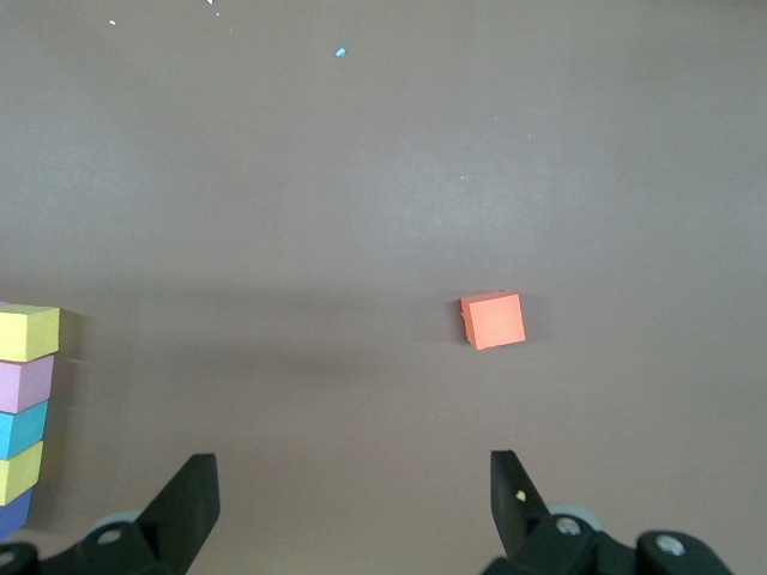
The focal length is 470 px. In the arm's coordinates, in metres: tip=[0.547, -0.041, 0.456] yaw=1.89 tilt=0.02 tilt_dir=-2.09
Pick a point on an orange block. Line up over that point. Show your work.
Orange block: at (491, 314)
Going straight down, the gripper lands at: (380, 299)
Gap right in the picture ≈ 0.137 m
Gap up in the picture ≈ -0.012 m
Picture right, in the arm's axes = (cos(yaw), sin(yaw)) = (cos(1.89), sin(1.89)) = (-0.314, 0.949)
Picture up, in the arm's axes = (-sin(yaw), cos(yaw)) = (-0.949, -0.314)
Move = gap right × picture right + gap up × picture up = 0.137 × (-0.314, 0.949) + (-0.012) × (-0.949, -0.314) = (-0.032, 0.134) m
Target = tip + move = (0.547, -0.041) + (-0.032, 0.134) = (0.515, 0.093) m
Distance to move = √((-0.032)² + 0.134²) = 0.138 m
Lined up before the move (within 0.02 m)? 0.138 ≥ 0.02, so no
